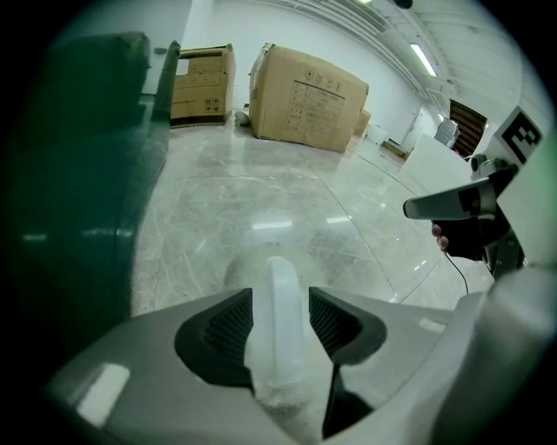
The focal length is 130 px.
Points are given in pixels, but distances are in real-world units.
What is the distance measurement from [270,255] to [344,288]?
0.423ft

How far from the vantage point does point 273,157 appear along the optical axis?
0.447 metres

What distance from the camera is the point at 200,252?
17.8cm

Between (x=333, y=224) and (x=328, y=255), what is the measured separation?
82mm

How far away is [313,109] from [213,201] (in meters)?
0.629

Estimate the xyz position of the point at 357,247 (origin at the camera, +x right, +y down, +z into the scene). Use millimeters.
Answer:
(155, 46, 247)

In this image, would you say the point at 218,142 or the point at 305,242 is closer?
the point at 305,242

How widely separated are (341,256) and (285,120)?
25.02 inches

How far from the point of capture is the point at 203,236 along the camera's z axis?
0.642 feet

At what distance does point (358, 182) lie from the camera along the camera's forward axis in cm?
46.5

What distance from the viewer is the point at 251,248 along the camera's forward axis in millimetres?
202

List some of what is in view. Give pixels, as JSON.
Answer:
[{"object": "dark green bathtub", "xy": [78, 182]}]

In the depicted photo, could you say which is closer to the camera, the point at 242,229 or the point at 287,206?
the point at 242,229

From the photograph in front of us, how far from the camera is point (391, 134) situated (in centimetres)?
327.9

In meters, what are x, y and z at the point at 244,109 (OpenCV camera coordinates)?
(-0.646, -2.053, 1.838)

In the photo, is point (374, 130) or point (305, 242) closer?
point (305, 242)

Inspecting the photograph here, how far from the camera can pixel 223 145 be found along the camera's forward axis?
45.8 centimetres

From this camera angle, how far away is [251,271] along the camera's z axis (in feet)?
0.583
